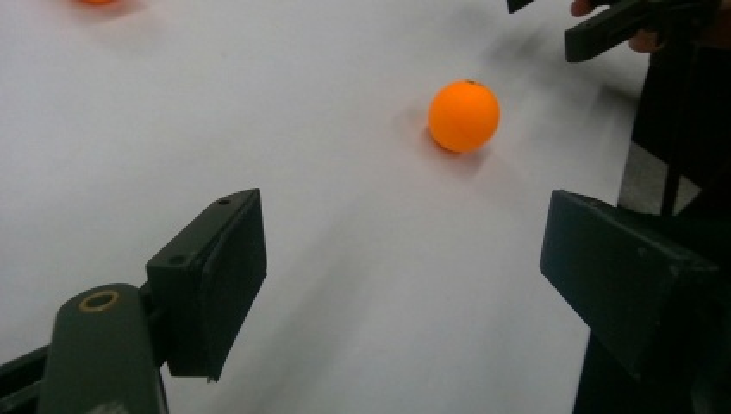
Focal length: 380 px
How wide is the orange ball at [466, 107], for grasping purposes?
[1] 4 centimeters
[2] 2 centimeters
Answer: 1
